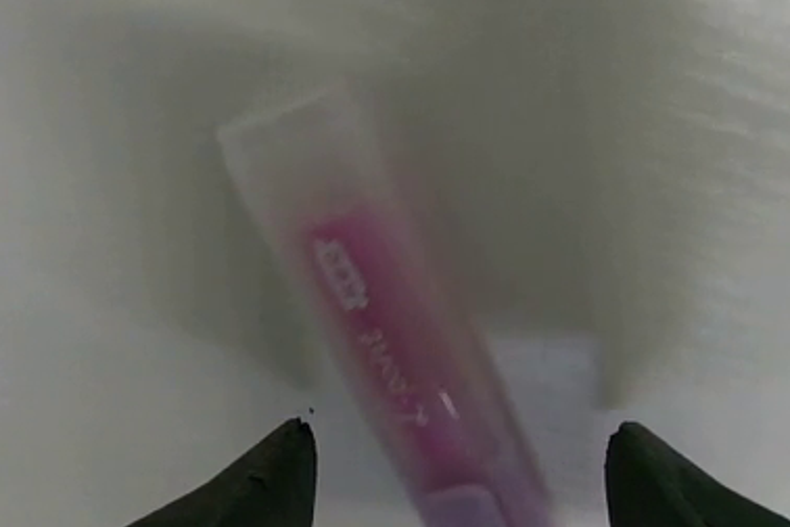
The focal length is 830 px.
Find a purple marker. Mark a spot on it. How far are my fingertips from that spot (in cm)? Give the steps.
Where the fingertips would meet: pixel (459, 439), depth ≈ 14.9 cm
Purple marker: pixel (304, 162), depth ≈ 13.0 cm
Ahead = object depth - fingertip depth = 13.0 - 14.9 = -1.9 cm
Right of the fingertips ≈ -2.4 cm
Down from the fingertips ≈ -4.6 cm
Total distance = √(ahead² + right² + down²) = √((-1.9)² + (-2.4)² + (-4.6)²) = 5.5 cm
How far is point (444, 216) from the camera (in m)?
0.136
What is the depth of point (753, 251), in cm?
13.6
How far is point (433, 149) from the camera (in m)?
0.130
